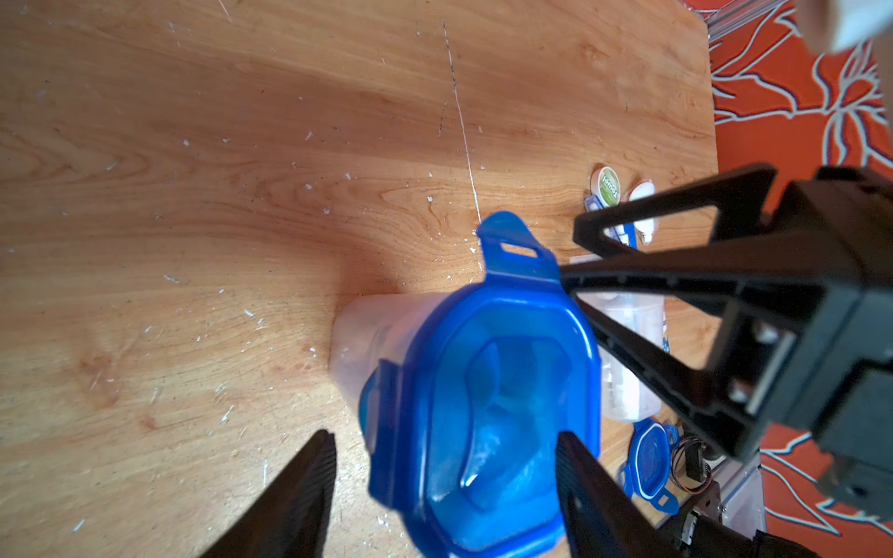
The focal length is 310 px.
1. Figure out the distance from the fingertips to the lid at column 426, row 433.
0.9cm
